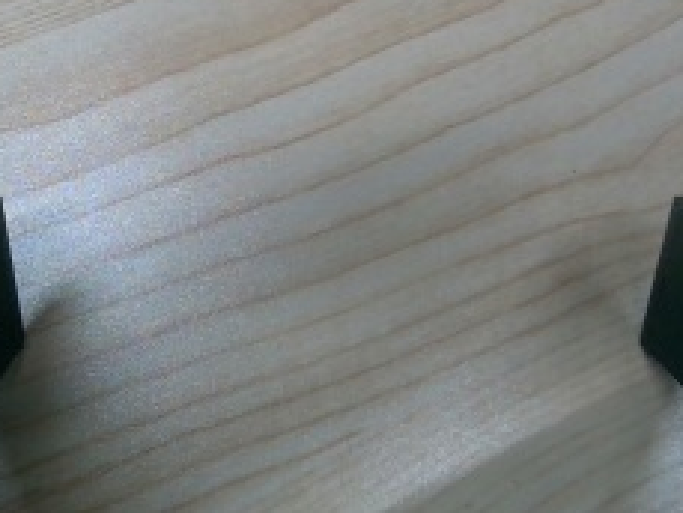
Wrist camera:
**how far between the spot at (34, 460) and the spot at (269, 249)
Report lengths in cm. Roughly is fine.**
approximately 6 centimeters

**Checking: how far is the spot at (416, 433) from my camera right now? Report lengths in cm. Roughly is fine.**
approximately 12 centimeters

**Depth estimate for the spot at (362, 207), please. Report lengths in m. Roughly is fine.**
approximately 0.14 meters

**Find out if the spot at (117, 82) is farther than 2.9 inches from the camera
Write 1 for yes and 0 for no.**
1

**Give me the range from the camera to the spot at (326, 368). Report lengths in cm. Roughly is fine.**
approximately 13 centimeters

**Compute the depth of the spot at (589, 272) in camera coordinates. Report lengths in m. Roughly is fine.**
approximately 0.14 meters

